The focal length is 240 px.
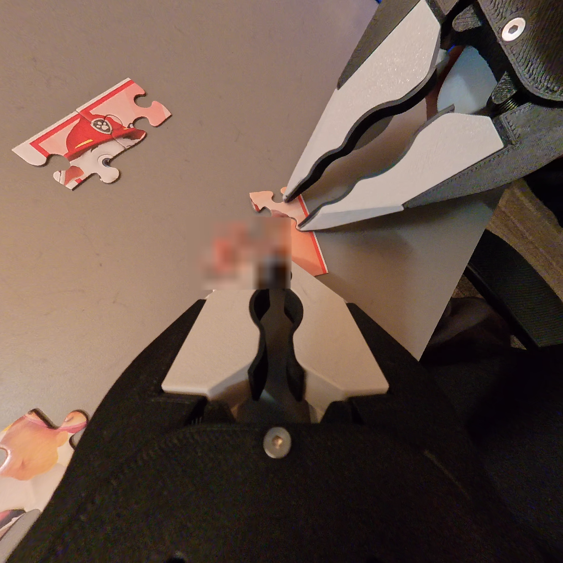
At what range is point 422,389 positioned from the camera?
0.065 m

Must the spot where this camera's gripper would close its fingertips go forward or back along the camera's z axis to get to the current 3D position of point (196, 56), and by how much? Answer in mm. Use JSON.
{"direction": "forward", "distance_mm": 19}

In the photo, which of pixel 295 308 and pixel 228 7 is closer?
pixel 295 308

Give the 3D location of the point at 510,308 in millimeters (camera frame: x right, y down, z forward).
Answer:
(291, 35, 299)

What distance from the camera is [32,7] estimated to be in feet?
0.468

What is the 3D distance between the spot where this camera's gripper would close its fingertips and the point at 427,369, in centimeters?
16.1

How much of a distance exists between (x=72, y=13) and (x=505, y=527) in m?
0.296

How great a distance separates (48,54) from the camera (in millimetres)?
140

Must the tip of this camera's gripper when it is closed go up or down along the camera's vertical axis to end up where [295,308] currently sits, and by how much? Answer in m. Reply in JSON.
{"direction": "down", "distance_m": 0.026}

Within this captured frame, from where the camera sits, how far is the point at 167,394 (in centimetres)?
6.3

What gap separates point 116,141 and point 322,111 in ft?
0.516

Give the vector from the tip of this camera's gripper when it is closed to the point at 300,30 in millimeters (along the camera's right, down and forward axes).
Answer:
(17, -211, 59)

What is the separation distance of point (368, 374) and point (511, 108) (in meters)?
0.118

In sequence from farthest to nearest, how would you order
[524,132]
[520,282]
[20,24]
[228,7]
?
[520,282]
[228,7]
[20,24]
[524,132]

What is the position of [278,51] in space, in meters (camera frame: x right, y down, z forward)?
(-0.003, -0.193, 0.198)

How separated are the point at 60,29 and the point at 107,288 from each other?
0.545 feet

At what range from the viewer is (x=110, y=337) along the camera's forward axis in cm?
11.9

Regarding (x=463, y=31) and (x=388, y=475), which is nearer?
(x=388, y=475)

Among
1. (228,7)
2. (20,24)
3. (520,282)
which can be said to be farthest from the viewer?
(520,282)

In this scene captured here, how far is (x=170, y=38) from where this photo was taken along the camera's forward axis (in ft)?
0.552

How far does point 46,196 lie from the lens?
0.124 meters

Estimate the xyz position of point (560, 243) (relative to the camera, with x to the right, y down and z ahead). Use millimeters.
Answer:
(1740, -237, 1474)

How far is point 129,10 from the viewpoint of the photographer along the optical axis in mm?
163

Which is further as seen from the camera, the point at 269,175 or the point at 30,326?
the point at 269,175

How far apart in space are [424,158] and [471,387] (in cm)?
18.4

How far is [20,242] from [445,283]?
27.9cm

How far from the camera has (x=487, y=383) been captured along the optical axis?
0.187 m
